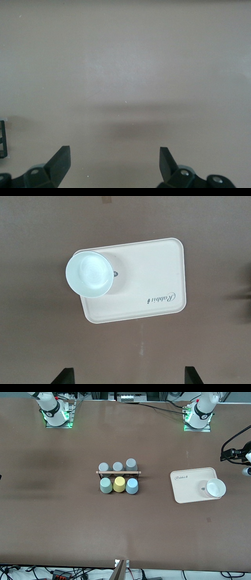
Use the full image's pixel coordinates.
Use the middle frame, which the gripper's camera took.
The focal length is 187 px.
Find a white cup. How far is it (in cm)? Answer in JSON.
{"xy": [90, 274], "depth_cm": 50.8}
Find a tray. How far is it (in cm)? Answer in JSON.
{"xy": [151, 278], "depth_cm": 54.0}
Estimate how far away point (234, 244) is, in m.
0.522
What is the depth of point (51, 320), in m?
0.565
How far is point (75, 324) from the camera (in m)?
0.574
